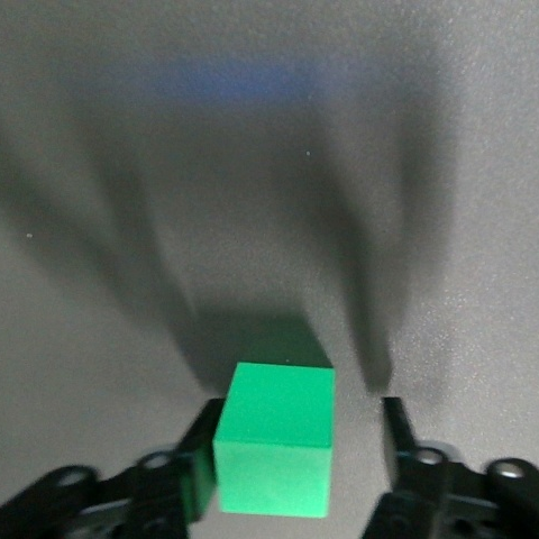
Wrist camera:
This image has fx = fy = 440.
### Say the depth of the green cube.
4.8in

### Ignore everything else; how wide is the green cube?
1.3in

